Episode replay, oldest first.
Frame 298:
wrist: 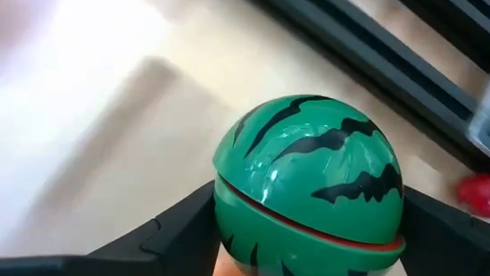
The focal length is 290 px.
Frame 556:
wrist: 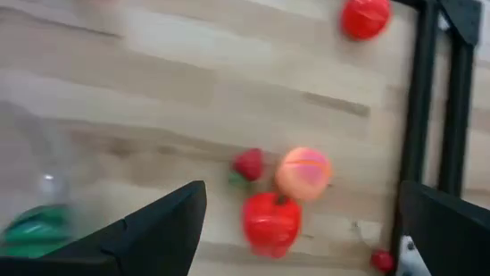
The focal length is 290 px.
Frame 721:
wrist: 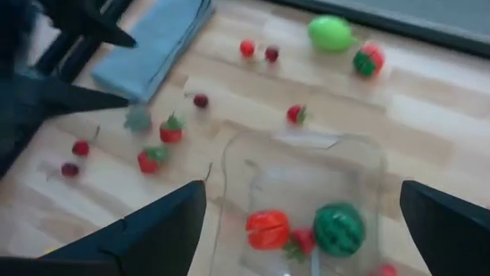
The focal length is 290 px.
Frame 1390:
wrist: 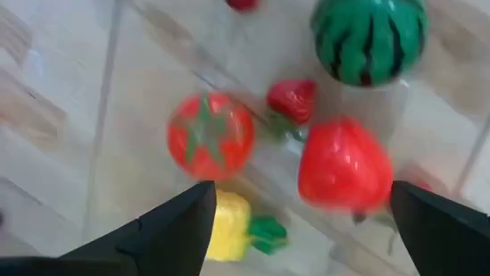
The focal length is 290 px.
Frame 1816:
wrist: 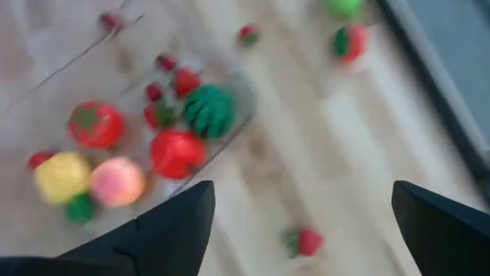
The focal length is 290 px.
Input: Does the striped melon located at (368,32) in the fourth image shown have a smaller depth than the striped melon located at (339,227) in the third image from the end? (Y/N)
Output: Y
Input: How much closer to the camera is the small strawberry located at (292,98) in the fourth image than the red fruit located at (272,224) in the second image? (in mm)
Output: 76 millimetres
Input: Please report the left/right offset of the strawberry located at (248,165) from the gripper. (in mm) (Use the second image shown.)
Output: 45 millimetres left
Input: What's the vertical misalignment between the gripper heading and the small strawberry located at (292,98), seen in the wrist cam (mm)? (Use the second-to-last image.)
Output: 16 millimetres up
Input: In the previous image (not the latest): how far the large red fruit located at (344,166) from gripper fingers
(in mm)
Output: 53 millimetres
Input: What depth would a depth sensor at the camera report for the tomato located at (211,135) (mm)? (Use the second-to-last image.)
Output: 171 millimetres
